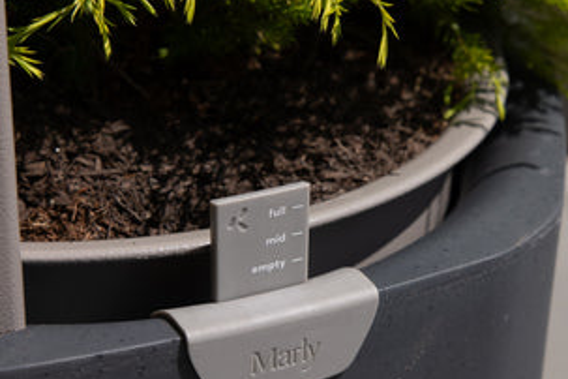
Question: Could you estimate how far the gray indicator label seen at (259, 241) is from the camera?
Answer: about 29.6 inches

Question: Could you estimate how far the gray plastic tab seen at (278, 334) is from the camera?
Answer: about 29.5 inches

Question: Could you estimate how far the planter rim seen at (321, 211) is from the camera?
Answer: about 30.9 inches

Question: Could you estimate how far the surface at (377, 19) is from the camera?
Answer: about 36.2 inches

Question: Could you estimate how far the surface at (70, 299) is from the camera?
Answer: about 29.9 inches

